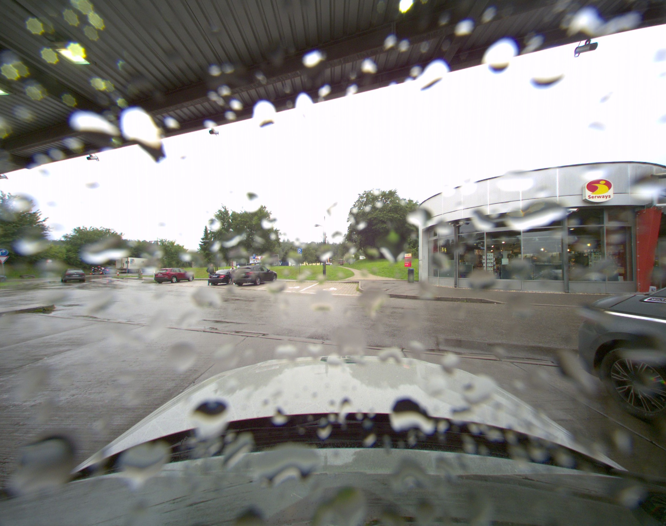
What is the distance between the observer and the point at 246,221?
5164 cm

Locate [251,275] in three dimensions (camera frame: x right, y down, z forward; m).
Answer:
(-6.84, 1.08, 19.88)

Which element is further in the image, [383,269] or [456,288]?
[383,269]

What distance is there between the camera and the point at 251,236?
188 ft

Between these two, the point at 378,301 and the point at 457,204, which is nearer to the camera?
the point at 378,301

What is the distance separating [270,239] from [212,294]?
3224 centimetres

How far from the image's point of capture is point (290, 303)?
10.2 metres

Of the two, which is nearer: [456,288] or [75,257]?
[456,288]

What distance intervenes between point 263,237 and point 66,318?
46561mm

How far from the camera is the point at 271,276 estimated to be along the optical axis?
22.6 meters

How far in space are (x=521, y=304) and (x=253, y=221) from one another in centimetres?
4777

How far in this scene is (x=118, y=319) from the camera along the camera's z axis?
7262 mm

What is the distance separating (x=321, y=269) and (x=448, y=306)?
20.7 meters

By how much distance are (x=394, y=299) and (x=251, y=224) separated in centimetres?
4691

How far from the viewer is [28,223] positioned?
3963cm

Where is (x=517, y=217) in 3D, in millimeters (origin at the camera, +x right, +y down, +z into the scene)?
(8498, -2051, 11789)

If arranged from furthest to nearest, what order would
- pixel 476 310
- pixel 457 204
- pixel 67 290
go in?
pixel 67 290 > pixel 457 204 > pixel 476 310

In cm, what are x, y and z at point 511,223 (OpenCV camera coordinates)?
(1003, -219, 1439)

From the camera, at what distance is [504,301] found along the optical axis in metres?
9.36

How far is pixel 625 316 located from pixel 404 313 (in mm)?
5338

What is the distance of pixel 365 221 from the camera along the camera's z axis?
4168 centimetres

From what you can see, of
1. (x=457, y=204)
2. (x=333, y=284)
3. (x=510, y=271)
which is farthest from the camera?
(x=333, y=284)

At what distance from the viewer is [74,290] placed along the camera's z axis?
3050 centimetres
